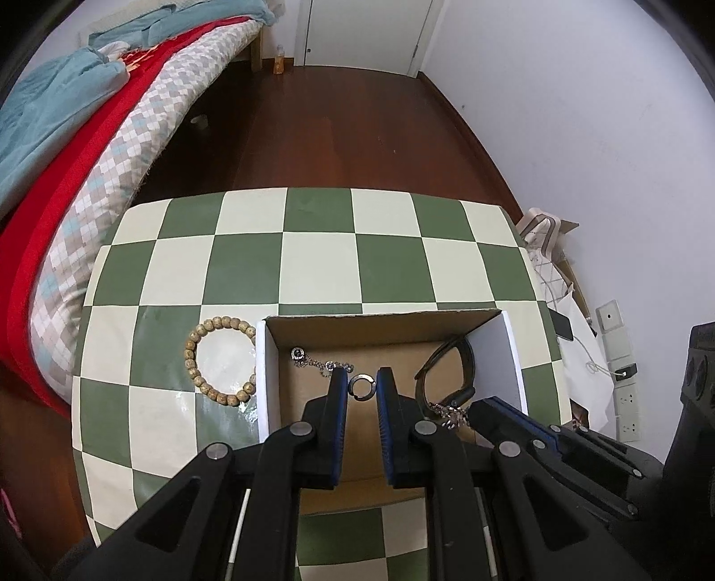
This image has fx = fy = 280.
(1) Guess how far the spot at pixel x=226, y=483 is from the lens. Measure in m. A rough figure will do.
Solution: 0.05 m
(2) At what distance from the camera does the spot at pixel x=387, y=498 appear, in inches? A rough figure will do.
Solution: 5 in
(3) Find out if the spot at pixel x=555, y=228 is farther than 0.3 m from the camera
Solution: Yes
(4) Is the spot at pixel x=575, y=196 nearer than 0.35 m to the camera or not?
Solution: No
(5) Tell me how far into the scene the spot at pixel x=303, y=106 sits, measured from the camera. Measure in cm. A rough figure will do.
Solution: 112 cm
